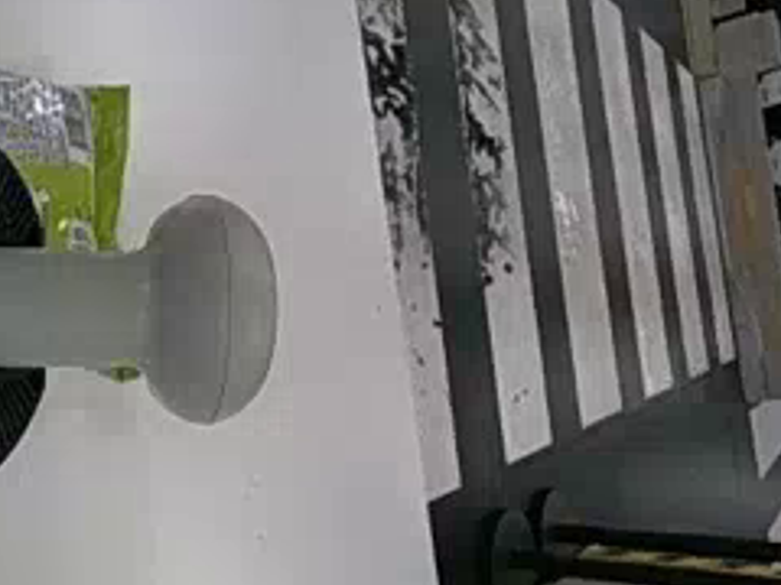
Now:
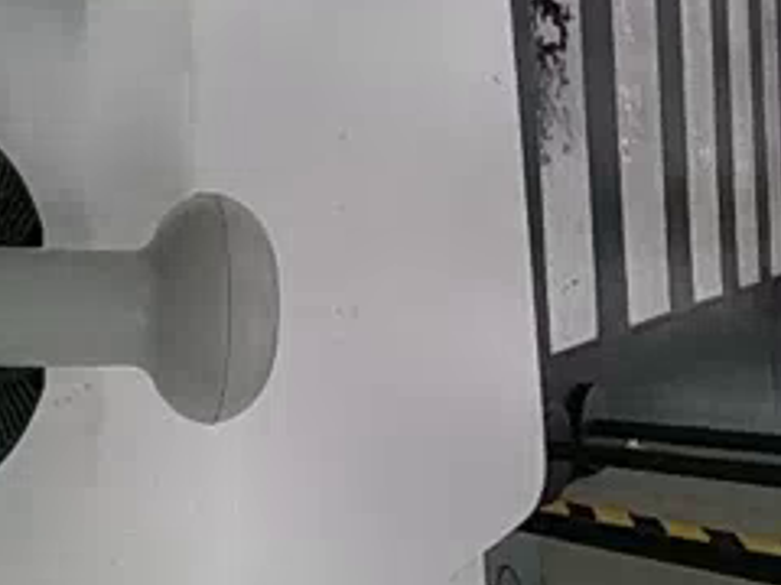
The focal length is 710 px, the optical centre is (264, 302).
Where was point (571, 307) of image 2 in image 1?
[523, 416]
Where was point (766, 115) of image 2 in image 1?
[699, 212]
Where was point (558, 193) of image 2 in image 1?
[502, 309]
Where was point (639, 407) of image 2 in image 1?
[602, 503]
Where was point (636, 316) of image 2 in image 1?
[588, 417]
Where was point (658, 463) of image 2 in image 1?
[611, 571]
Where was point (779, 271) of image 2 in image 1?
[727, 358]
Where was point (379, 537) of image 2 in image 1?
out of view
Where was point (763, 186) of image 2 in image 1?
[703, 279]
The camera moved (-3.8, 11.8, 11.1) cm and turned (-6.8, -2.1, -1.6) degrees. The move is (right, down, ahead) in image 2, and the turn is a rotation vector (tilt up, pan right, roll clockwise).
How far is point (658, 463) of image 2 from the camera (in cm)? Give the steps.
In image 1: (611, 571)
Lens distortion: small
With the camera's turn undone = (611, 571) rotated by (6.8, 2.1, 1.6) degrees = (624, 492)
Shift in x = 624 - 658 = -34 px
Pixels from centre = 624 - 264 = 360 px
Depth = (focal length * move right - pixels from centre * move ahead) / shift = (710 * (-3.8) - 360 * 11.1) / (-34) = (-2698 - 3996) / (-34) = -6694 / (-34) = 196.9 cm
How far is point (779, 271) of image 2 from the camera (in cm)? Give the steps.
In image 1: (727, 358)
Lens distortion: small
With the camera's turn undone = (727, 358) rotated by (6.8, 2.1, 1.6) degrees = (763, 288)
Shift in y = 288 - 271 = 17 px
Pixels from centre = 288 - 302 = -14 px
Depth = (focal length * move down - pixels from centre * move ahead) / shift = (710 * 11.8 - (-14) * 11.1) / 17 = (8378 - (-155.4)) / 17 = 8533.4 / 17 = 502.0 cm
